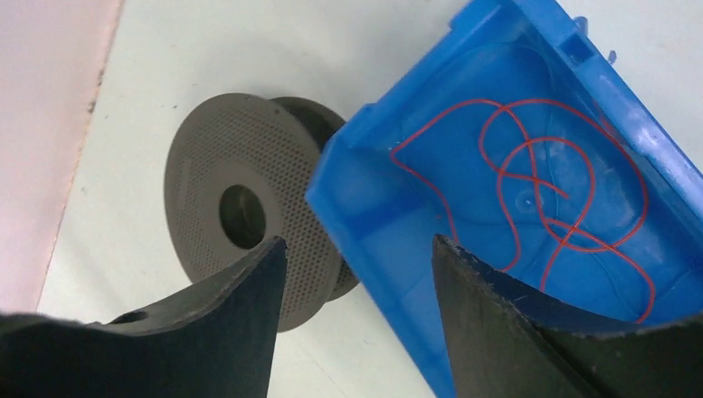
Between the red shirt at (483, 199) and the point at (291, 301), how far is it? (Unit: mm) I don't see any red shirt in this image.
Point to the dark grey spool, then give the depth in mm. (230, 207), 344 millimetres
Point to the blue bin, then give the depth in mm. (607, 97), 146 millimetres
